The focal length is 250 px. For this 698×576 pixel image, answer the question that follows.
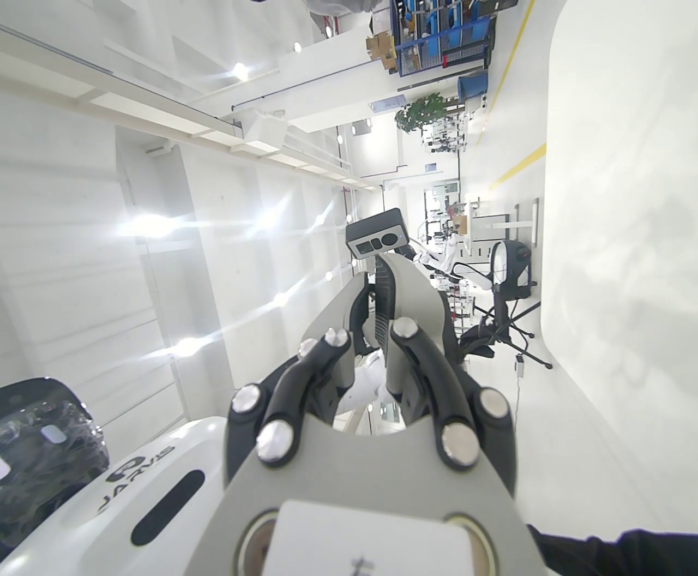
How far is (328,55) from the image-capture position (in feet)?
15.768

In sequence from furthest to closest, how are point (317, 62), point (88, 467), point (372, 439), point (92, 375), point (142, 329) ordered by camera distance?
point (317, 62) → point (142, 329) → point (92, 375) → point (88, 467) → point (372, 439)

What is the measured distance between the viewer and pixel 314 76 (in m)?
4.886

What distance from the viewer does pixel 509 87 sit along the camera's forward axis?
11.221 ft

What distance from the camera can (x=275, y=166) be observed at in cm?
526.6

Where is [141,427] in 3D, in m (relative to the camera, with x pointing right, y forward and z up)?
(-3.350, 3.560, -2.324)

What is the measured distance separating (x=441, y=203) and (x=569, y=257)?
6749mm

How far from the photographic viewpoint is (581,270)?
36.0 centimetres

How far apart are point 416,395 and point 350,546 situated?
0.132 ft

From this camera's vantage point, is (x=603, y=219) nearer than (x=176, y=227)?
Yes

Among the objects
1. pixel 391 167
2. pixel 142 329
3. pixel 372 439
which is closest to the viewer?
pixel 372 439

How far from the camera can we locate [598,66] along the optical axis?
1.030 ft

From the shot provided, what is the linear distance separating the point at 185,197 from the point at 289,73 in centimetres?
326.5

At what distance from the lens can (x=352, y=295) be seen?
4.16 inches

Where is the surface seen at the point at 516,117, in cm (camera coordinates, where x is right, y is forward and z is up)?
(189.1, 314.0, 197.1)

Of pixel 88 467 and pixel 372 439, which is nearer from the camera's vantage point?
pixel 372 439

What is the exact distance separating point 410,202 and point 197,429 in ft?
24.003

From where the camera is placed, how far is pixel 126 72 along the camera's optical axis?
126.20 inches

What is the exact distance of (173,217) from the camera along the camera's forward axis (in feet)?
12.961

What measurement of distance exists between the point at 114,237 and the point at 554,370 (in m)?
5.500

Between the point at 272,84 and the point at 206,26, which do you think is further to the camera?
the point at 272,84

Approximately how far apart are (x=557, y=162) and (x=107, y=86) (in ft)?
15.628

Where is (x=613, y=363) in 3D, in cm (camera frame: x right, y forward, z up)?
(29.2, 29.1, -11.3)
